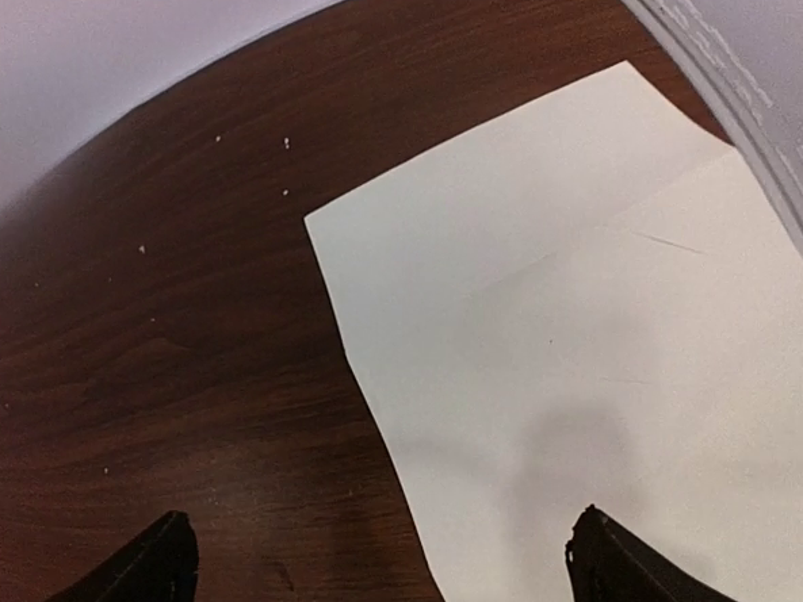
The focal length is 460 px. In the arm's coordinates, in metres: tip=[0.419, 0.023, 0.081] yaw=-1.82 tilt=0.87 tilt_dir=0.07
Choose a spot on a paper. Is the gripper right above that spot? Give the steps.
Paper: pixel (566, 291)
Spot straight below the gripper: (451, 521)
Gap right in the picture ~ 0.050 m
Gap up in the picture ~ 0.083 m
Picture right, in the arm's axes = (cos(yaw), sin(yaw)) = (cos(-1.82), sin(-1.82)) = (-0.247, -0.969)
Picture up, in the arm's axes = (-sin(yaw), cos(yaw)) = (0.969, -0.247)
Move = gap right * picture right + gap up * picture up = 0.050 * (-0.247, -0.969) + 0.083 * (0.969, -0.247) = (0.068, -0.069) m
Goal = tip + move = (0.419, 0.023) + (0.068, -0.069) = (0.487, -0.046) m
Length of the move = sqrt(0.068**2 + (-0.069)**2) = 0.097 m
Lined up (within 0.02 m)? 0.097 >= 0.02, so no
